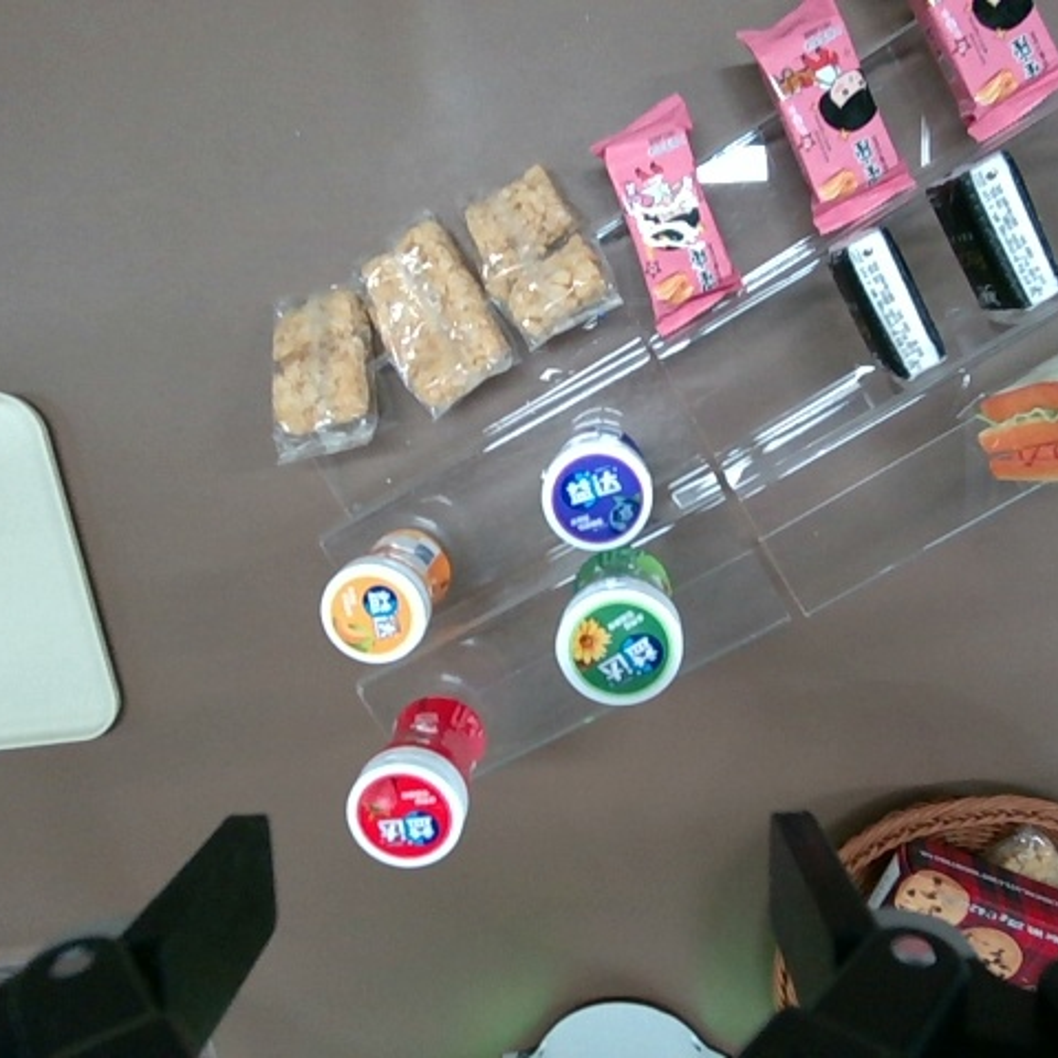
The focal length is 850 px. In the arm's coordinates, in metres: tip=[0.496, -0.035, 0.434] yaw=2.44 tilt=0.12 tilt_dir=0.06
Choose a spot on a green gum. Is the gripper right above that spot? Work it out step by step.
Green gum: pixel (618, 642)
Spot straight below the gripper: (611, 522)
Gap right in the image ~ 0.006 m
Gap up in the image ~ -0.041 m
Image right, in the arm's axes = (cos(yaw), sin(yaw)) = (cos(2.44), sin(2.44)) = (-0.764, 0.645)
Image up, in the arm's axes = (-sin(yaw), cos(yaw)) = (-0.645, -0.764)
Move = gap right * image right + gap up * image up = 0.006 * (-0.764, 0.645) + (-0.041) * (-0.645, -0.764) = (0.022, 0.035) m
New position = tip + move = (0.496, -0.035) + (0.022, 0.035) = (0.518, 0.000) m
Length of the move = sqrt(0.022**2 + 0.035**2) = 0.041 m
Lined up (within 0.02 m)? 0.041 >= 0.02, so no
